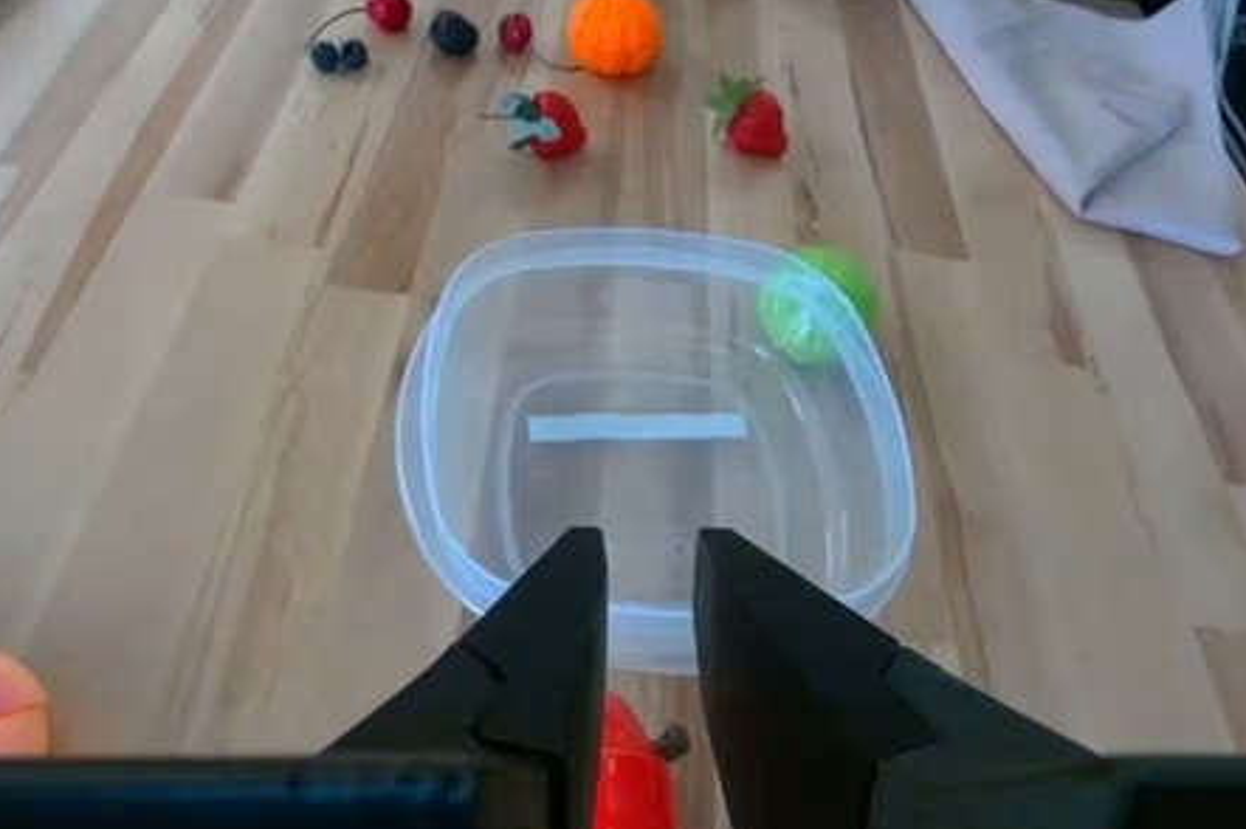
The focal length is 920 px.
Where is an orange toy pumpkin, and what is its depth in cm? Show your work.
Position in the image: (615, 29)
Edges: (568, 32), (658, 32)
Apparent size = 658 - 568 = 90 px
Physical size ~ 4.9 cm
Depth = focal length * physical size / apparent size = 920 * 4.9 / 90 = 50.1 cm
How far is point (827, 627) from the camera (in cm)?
7.9
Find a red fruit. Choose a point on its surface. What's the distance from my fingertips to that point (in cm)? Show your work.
Where the fingertips would meet: at (667, 578), depth ~ 11.0 cm
Red fruit: at (748, 111), depth ~ 46.8 cm
Forward = object depth - fingertip depth = 46.8 - 11.0 = 35.8 cm
Right of the fingertips ~ 7.5 cm
Down from the fingertips ~ -17.7 cm
Distance = sqrt(forward**2 + right**2 + down**2) = sqrt(35.8**2 + 7.5**2 + (-17.7)**2) = 40.6 cm
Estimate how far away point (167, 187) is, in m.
0.418
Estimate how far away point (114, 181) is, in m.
0.417
